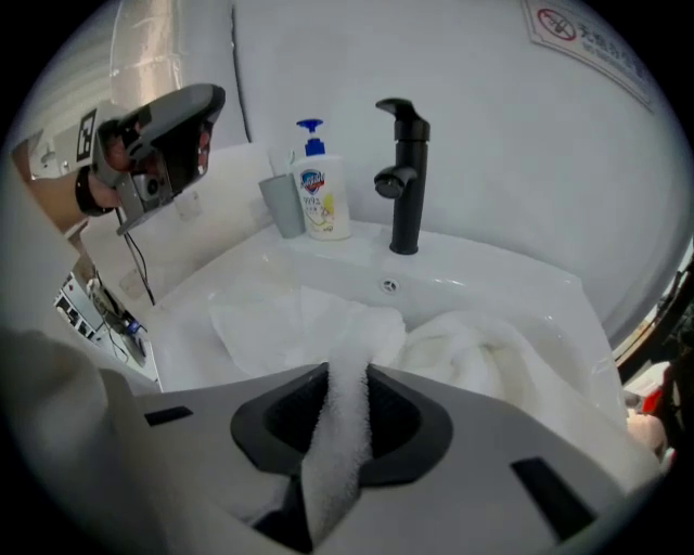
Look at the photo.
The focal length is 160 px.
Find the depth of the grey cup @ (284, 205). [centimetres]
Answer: 28.3 centimeters.
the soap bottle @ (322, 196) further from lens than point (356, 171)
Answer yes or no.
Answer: No.
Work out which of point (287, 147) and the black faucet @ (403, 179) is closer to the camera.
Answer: The black faucet @ (403, 179).
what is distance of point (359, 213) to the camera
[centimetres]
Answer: 35.0 centimeters.
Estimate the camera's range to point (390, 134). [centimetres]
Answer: 22.9 centimeters.
